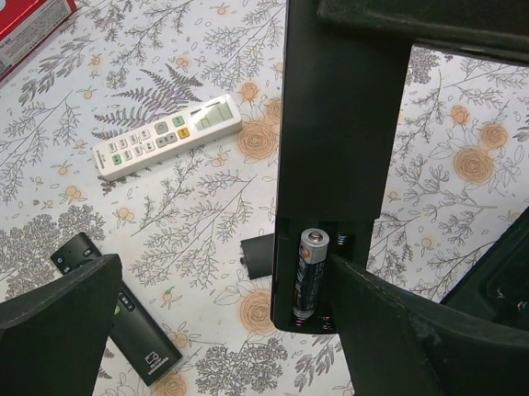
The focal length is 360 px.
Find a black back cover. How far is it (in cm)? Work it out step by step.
Location: (258, 257)
Endpoints: (257, 237), (259, 276)
Size in the image = sqrt((259 - 257)**2 + (276 - 237)**2) = 39 px
Actual size ~ 3.7 cm
Depth = focal length * actual size / size in the image = 360 * 3.7 / 39 = 34.2 cm
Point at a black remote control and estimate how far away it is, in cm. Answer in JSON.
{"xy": [336, 135], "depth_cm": 11.8}
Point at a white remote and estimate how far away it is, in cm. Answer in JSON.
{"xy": [168, 135], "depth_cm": 35.1}
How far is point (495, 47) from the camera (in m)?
0.096
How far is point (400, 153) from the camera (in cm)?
36.4
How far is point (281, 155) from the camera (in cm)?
12.4
